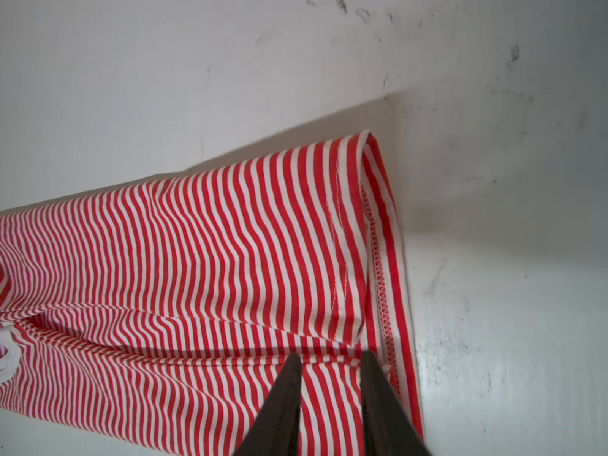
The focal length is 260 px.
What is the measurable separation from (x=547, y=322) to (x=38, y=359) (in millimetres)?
448

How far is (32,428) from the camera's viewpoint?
0.338 m

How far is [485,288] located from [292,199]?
11.0 centimetres

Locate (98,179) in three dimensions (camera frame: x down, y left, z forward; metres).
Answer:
(-0.039, 0.174, 0.237)

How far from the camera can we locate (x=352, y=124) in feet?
0.459

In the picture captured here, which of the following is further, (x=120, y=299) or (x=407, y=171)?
(x=120, y=299)

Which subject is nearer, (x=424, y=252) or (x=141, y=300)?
(x=424, y=252)

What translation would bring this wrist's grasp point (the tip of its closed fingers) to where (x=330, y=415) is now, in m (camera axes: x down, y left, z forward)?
(0.061, -0.009, 0.065)

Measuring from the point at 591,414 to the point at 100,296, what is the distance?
338mm

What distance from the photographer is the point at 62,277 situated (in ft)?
0.872

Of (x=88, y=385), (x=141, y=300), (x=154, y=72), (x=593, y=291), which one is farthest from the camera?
(x=88, y=385)

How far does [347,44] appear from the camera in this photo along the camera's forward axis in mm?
136

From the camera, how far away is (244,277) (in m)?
0.175

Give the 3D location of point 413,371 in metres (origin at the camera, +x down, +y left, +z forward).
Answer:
(0.075, -0.062, 0.139)

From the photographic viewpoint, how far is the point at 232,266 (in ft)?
0.586

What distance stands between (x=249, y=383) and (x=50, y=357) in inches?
9.74

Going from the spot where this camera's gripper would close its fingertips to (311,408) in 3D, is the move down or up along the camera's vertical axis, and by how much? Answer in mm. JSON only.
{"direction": "down", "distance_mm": 59}

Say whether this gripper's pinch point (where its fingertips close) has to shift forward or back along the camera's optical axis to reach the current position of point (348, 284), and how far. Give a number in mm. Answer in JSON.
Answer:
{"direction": "forward", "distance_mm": 47}

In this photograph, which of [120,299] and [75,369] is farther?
[75,369]

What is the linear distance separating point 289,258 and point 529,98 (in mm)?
143

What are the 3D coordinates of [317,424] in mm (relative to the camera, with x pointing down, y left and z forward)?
(117, -10, 164)

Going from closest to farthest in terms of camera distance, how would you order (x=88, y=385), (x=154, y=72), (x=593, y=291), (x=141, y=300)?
1. (x=593, y=291)
2. (x=154, y=72)
3. (x=141, y=300)
4. (x=88, y=385)

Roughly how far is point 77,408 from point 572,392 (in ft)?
1.283

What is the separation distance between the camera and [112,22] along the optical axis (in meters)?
0.210

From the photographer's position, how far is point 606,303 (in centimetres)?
10.1

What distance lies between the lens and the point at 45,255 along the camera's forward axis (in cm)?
27.0

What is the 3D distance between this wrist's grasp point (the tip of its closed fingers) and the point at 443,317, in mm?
76
